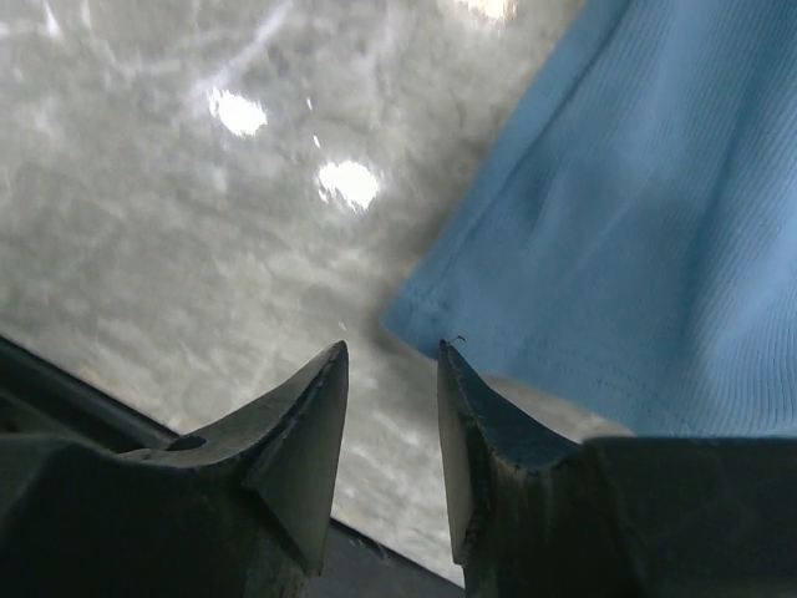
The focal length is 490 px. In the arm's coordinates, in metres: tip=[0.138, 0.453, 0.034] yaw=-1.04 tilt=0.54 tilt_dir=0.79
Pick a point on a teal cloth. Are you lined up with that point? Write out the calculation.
Teal cloth: pixel (610, 268)
Going straight down, the gripper lands at: (400, 334)
Error right in the picture ≈ 0.064 m
Error up in the picture ≈ 0.026 m
Picture right, in the arm's axes = (cos(yaw), sin(yaw)) = (cos(-1.04), sin(-1.04)) = (0.506, -0.862)
Picture up, in the arm's axes = (-sin(yaw), cos(yaw)) = (0.862, 0.506)
Move = error right * picture right + error up * picture up = 0.064 * (0.506, -0.862) + 0.026 * (0.862, 0.506) = (0.055, -0.042) m
Target = tip + move = (0.138, 0.453) + (0.055, -0.042) = (0.193, 0.411) m
Length of the move = sqrt(0.055^2 + (-0.042)^2) = 0.069 m
Lined up (within 0.02 m)? 0.069 >= 0.02, so no
